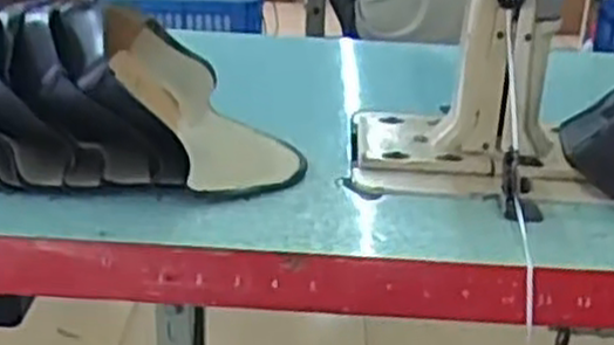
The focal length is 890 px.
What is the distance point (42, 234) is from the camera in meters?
0.60

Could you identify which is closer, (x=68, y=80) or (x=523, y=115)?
(x=68, y=80)

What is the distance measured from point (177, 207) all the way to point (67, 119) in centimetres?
9.7

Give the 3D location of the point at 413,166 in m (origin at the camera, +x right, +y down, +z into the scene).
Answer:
(0.084, -0.004, 0.707)

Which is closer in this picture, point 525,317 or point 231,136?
point 525,317

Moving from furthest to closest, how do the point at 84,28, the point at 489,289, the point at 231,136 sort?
the point at 231,136, the point at 84,28, the point at 489,289

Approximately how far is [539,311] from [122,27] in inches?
15.32

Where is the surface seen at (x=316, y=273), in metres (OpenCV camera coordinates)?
(0.007, 0.067, 0.588)

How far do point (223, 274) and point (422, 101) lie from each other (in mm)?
514

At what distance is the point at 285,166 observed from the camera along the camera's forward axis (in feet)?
2.36

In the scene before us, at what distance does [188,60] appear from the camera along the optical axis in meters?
0.75

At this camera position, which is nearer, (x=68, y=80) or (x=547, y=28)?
(x=68, y=80)

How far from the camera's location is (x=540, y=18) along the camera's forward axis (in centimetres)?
68.2

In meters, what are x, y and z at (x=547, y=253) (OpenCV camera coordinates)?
(0.164, 0.055, 0.604)

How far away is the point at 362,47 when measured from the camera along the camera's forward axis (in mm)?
1035

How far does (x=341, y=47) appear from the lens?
1051 millimetres

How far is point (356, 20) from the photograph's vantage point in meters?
2.08

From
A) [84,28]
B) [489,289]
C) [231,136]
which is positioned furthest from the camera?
[231,136]

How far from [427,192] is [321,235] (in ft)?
0.37

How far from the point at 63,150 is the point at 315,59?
1.518 feet

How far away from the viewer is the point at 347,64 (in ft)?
3.48

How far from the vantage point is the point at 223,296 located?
1.943ft

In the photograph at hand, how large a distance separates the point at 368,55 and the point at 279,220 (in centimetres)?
42.7
